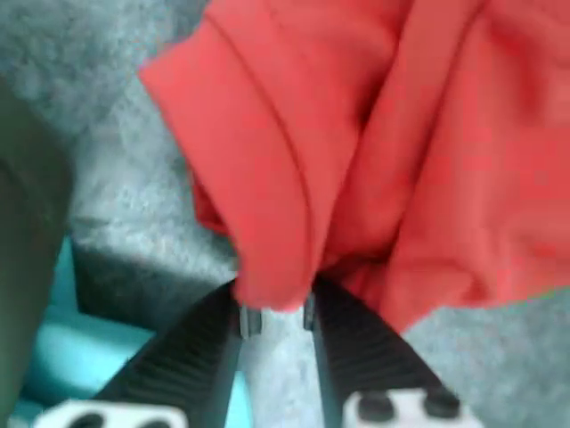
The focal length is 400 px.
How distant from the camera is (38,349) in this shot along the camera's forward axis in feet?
0.340

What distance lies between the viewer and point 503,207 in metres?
0.107

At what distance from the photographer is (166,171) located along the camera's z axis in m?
0.112

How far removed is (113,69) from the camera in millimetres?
101

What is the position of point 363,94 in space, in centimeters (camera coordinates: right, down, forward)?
(2.0, -3.1, 10.2)

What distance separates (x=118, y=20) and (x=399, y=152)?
0.252 ft

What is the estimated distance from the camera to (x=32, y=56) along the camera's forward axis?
99 mm

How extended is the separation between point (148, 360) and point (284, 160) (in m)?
0.056

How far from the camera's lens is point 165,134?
0.108 metres

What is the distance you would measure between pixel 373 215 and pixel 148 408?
2.78 inches

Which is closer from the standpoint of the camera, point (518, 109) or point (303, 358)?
point (518, 109)

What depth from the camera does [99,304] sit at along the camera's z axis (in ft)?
0.424

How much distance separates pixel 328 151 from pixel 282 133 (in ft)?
0.043

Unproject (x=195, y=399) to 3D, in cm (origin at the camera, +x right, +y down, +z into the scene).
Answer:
(-1.8, 3.7, 8.1)

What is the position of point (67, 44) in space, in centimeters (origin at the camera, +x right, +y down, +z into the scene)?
(-5.3, -4.2, 9.8)

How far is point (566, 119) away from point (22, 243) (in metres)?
0.125

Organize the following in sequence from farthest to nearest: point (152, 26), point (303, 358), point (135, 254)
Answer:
1. point (303, 358)
2. point (135, 254)
3. point (152, 26)

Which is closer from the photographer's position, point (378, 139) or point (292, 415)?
point (378, 139)

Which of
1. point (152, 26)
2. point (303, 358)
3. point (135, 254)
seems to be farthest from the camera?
point (303, 358)

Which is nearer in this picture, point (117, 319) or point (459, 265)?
point (459, 265)

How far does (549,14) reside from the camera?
0.098m

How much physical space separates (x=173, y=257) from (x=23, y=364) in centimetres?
5.3

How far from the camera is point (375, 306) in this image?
11.5cm
